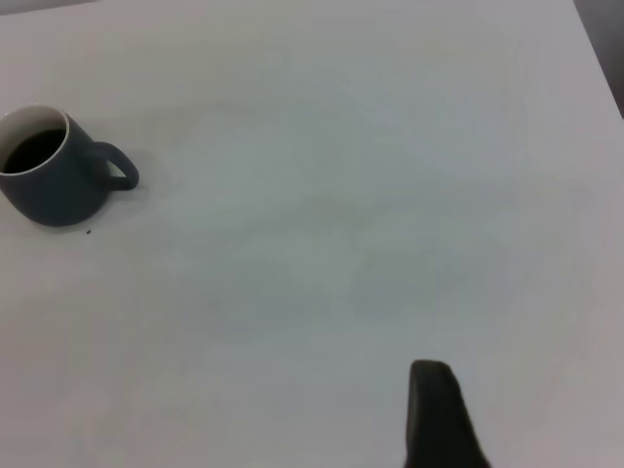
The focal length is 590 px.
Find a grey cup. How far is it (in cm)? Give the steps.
Pixel: (50, 175)
Edge pixels: (25, 215), (83, 131)
Size in the image = √((83 - 25)² + (215 - 131)²) = 102 px
Physical size ≈ 9.4 cm
Depth = focal length × physical size / size in the image = 590 × 9.4 / 102 = 54.4 cm
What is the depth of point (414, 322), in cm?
49.4
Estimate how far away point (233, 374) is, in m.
0.486
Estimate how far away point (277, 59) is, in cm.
65.8
